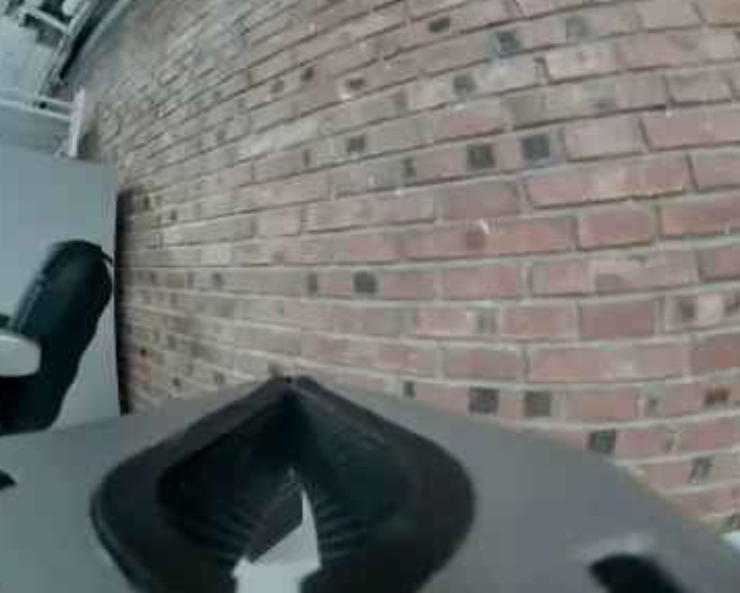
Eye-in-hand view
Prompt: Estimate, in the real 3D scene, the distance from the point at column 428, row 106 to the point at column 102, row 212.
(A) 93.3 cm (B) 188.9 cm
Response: (A) 93.3 cm

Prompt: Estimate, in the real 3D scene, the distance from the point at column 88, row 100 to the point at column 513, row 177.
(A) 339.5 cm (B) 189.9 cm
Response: (B) 189.9 cm

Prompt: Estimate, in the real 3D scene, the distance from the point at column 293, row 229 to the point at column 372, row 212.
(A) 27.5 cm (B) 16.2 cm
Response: (B) 16.2 cm

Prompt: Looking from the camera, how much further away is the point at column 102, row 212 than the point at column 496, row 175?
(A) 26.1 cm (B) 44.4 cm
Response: (A) 26.1 cm

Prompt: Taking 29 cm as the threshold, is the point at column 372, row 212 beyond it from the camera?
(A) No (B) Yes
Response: (B) Yes

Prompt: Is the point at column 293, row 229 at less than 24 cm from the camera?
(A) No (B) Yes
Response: (A) No

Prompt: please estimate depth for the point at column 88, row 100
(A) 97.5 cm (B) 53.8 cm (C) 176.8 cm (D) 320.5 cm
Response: (A) 97.5 cm

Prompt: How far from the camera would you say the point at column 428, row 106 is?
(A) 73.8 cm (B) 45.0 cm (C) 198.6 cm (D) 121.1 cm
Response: (B) 45.0 cm

